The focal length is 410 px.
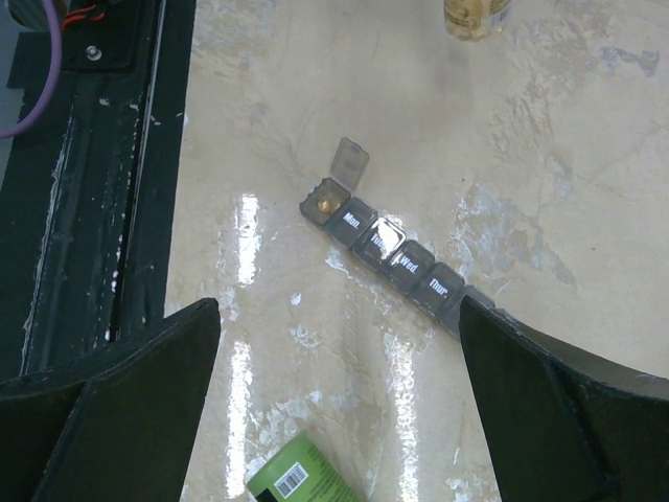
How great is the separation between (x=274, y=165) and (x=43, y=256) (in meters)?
0.207

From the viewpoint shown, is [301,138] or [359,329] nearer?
[359,329]

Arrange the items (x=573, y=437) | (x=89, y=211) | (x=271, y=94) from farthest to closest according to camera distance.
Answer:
(x=271, y=94)
(x=89, y=211)
(x=573, y=437)

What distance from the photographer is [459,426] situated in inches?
12.05

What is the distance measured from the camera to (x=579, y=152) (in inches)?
14.66

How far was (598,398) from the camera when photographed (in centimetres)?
7.0

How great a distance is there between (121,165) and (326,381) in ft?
0.860

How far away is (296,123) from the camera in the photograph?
38.1 cm

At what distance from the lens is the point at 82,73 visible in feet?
1.283

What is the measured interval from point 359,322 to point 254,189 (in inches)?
5.81

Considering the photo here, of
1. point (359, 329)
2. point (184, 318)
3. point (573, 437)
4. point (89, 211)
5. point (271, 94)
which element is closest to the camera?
point (573, 437)

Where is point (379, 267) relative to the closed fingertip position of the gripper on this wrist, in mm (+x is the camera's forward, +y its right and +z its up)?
(168, 30, 10)

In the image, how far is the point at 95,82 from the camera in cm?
39.0

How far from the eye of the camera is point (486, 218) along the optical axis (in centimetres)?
35.4

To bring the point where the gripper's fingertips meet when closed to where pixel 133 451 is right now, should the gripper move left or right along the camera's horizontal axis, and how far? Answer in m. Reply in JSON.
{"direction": "left", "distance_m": 0.044}

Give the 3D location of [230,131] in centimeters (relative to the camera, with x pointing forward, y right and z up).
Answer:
(37.9, -10.4, 11.7)

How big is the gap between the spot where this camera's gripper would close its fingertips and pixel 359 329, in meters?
0.182

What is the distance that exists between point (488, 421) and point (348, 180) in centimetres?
24.3

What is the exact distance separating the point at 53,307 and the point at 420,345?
294mm

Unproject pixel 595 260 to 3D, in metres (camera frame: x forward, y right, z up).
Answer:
(0.343, 0.212, -0.003)

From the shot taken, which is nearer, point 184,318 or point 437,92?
point 184,318

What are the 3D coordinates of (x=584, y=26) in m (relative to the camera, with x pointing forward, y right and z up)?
(0.414, 0.247, 0.235)

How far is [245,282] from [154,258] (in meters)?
0.084

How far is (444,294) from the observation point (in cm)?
31.1

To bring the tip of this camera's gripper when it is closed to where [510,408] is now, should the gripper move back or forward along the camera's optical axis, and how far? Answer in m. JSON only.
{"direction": "back", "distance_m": 0.044}

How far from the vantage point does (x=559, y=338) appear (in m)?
0.324
